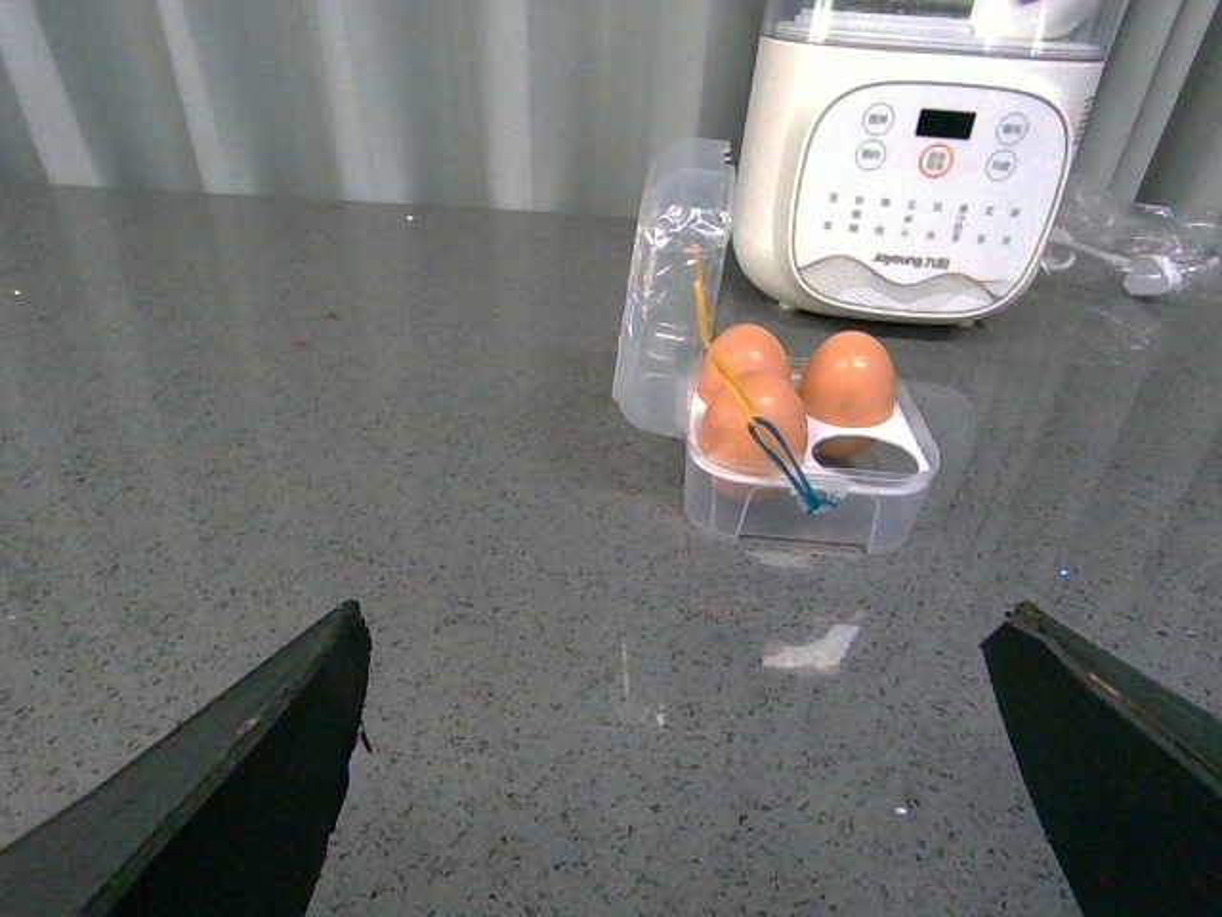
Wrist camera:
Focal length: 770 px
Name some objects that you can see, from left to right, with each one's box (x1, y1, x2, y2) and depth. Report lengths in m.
clear plastic egg container: [684, 382, 939, 552]; 0.294 m
yellow blue string: [691, 245, 838, 514]; 0.293 m
brown egg: [697, 323, 790, 403]; 0.330 m
brown egg: [699, 371, 808, 472]; 0.297 m
white kitchen appliance: [733, 0, 1125, 323]; 0.439 m
brown egg: [800, 331, 897, 460]; 0.326 m
clear plastic bag: [1041, 176, 1222, 302]; 0.645 m

